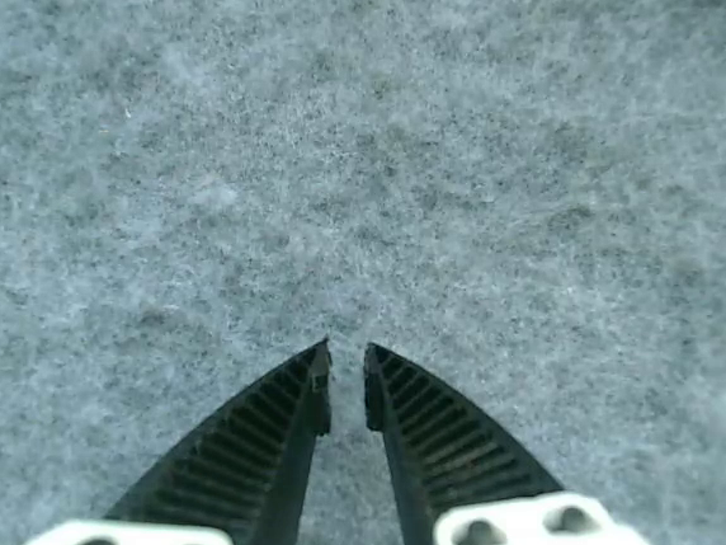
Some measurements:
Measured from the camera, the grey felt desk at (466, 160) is 0.134 m away.
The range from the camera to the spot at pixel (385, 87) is 0.137 m.
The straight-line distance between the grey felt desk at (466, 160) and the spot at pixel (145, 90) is 0.080 m.
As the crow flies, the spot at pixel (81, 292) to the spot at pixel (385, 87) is 0.088 m.
